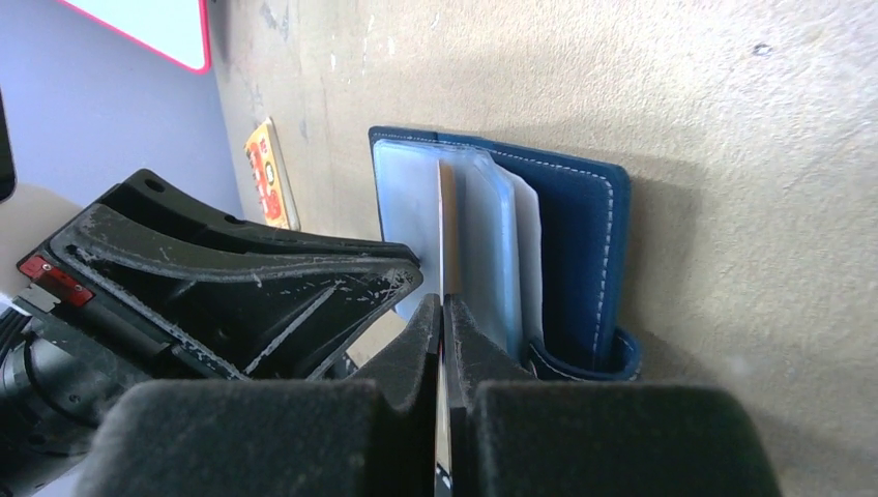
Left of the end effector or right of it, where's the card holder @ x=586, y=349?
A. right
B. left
A
